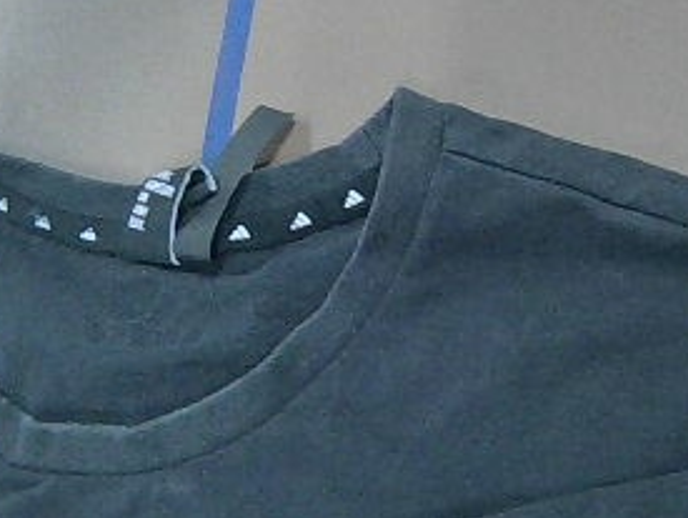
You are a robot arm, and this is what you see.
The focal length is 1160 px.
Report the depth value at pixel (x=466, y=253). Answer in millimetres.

Approximately 329 mm

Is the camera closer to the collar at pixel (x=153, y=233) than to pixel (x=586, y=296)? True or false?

False

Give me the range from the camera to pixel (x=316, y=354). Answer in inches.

Approximately 13.4 in

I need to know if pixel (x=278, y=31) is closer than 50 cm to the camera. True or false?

True

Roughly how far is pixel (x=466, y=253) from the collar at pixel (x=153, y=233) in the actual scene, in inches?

Approximately 4.1 in

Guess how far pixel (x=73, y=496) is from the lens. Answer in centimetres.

Approximately 36.3 cm

